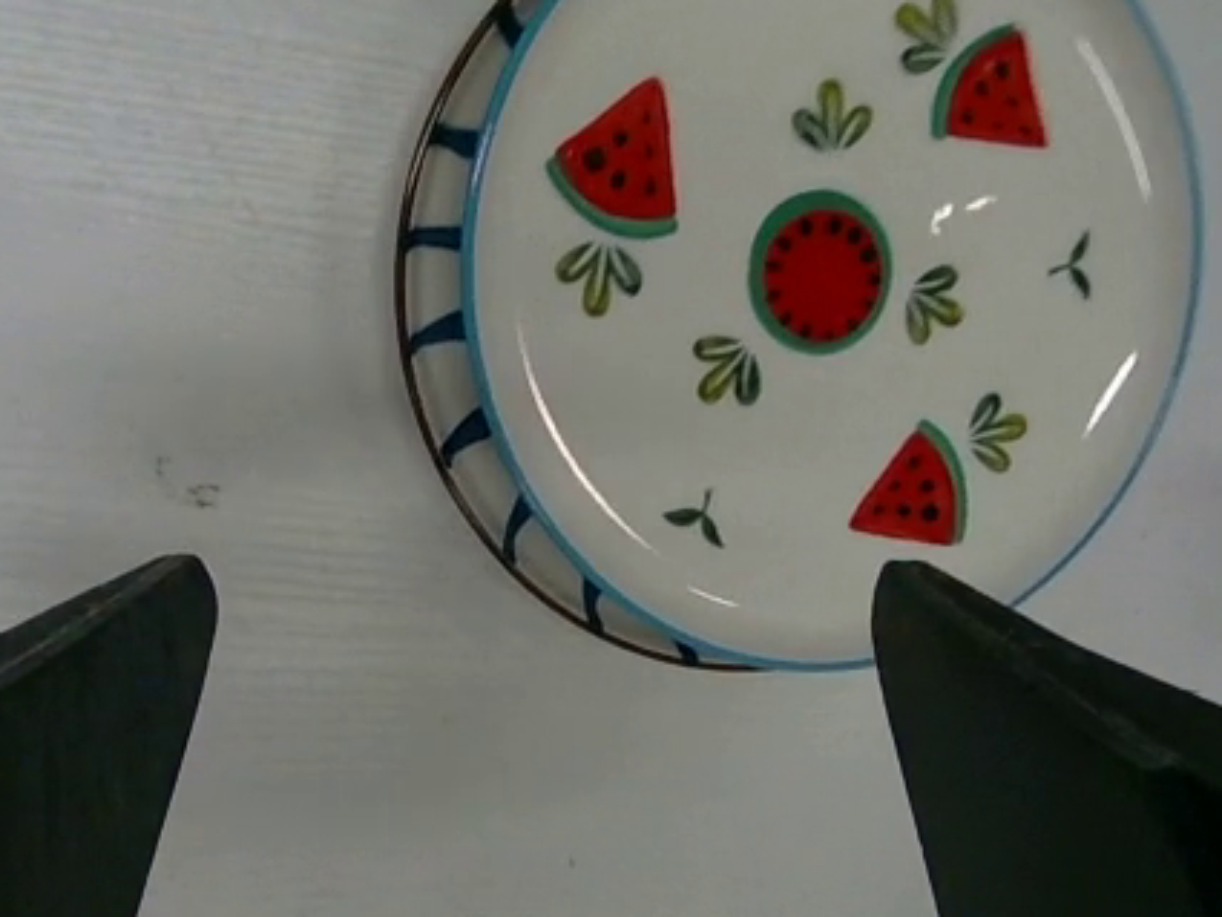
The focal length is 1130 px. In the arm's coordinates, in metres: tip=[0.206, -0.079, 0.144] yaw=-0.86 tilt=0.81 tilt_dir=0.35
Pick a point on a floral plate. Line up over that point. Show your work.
Floral plate: pixel (835, 225)
Where the gripper would land: (368, 450)
Offset right in the image ≈ 0.116 m
Offset up in the image ≈ 0.056 m
Image right, in the arm's axes = (cos(yaw), sin(yaw)) = (cos(-0.86), sin(-0.86)) = (0.652, -0.758)
Image up, in the arm's axes = (-sin(yaw), cos(yaw)) = (0.758, 0.652)
Move = offset right · image right + offset up · image up = 0.116 · (0.652, -0.758) + 0.056 · (0.758, 0.652) = (0.118, -0.051) m
Target = tip + move = (0.206, -0.079) + (0.118, -0.051) = (0.324, -0.130) m
Length of the move = √(0.118² + (-0.051)²) = 0.129 m
Lined up to begin with (within 0.02 m)? 0.129 ≥ 0.02, so no
